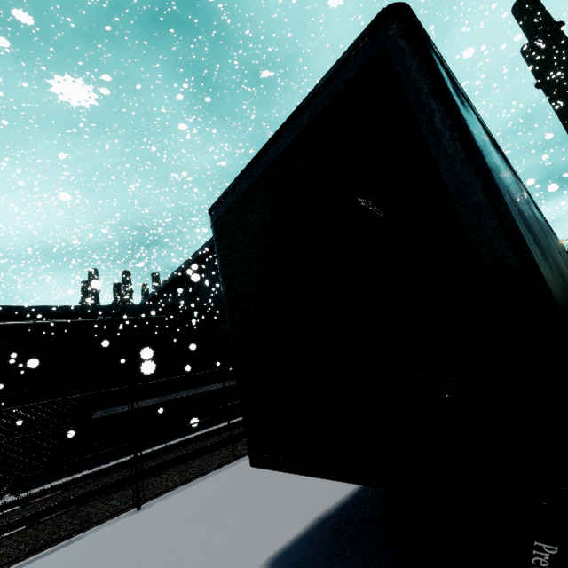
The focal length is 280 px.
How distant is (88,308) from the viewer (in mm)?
25109

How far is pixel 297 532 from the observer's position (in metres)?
3.04

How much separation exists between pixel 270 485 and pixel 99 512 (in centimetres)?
312

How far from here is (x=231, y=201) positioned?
3.13m

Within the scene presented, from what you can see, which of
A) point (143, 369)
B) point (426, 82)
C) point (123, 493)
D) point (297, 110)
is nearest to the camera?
point (426, 82)

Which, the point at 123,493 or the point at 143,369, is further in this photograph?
the point at 123,493

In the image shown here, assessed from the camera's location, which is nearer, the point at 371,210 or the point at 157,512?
the point at 371,210

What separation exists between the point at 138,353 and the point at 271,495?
791 cm

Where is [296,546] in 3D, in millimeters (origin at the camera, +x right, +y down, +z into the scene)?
(127, 2585, 2799)

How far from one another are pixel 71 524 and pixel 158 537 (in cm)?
202

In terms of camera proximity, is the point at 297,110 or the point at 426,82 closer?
the point at 426,82

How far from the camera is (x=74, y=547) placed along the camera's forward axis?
4.22 metres

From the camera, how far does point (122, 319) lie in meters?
26.1

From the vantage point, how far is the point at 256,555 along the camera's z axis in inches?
142

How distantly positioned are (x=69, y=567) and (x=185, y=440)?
18.3 feet

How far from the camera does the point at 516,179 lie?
12.3 feet

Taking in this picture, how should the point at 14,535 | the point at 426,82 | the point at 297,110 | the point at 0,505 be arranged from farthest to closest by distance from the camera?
the point at 0,505 → the point at 14,535 → the point at 297,110 → the point at 426,82

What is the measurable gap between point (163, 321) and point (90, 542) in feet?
85.5

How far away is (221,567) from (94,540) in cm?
219

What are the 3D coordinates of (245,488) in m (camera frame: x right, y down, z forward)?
(-0.78, 4.11, 5.71)

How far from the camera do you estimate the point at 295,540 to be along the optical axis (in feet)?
9.48

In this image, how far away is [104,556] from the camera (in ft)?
12.5

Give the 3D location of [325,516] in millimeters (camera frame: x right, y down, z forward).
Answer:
(466, 2632, 3209)
